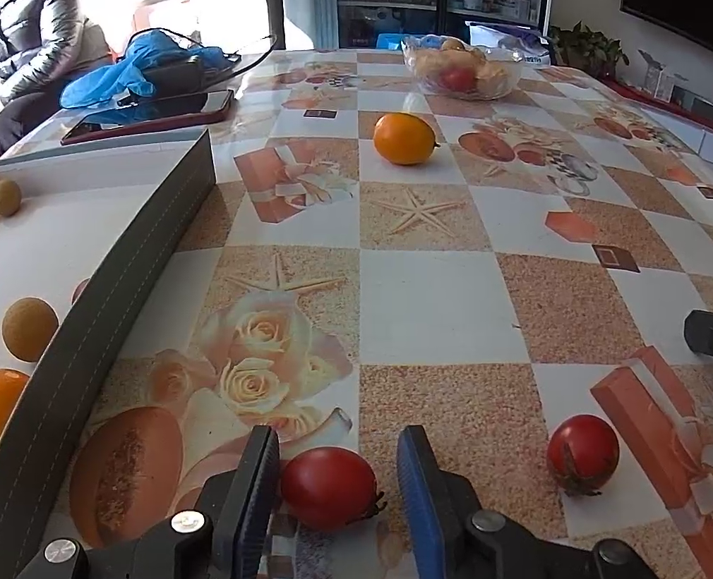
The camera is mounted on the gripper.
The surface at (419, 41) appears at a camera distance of 414mm.
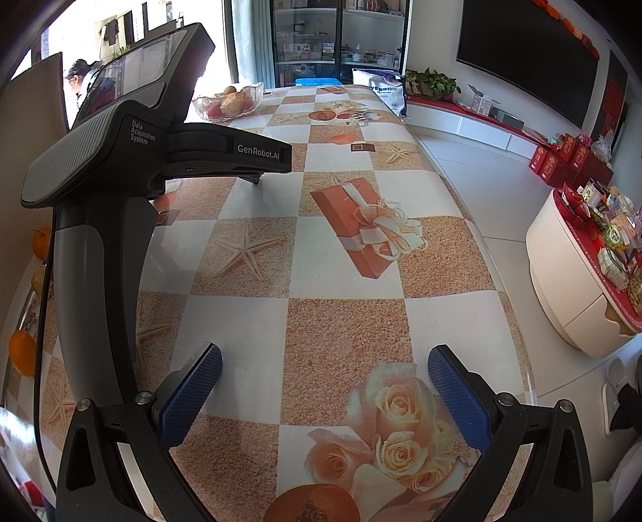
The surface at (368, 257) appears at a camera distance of 148mm.
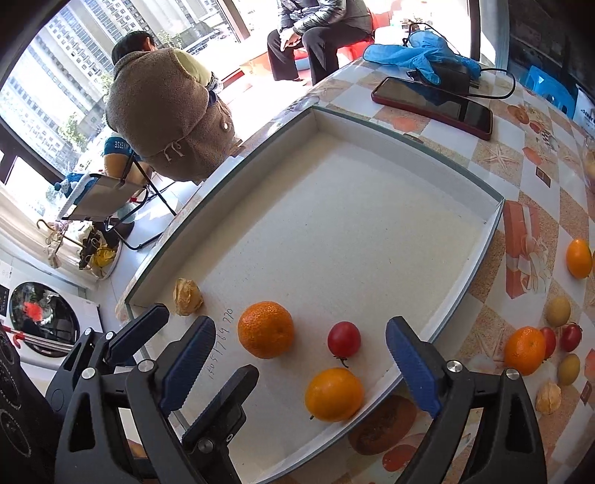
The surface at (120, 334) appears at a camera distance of 106mm.
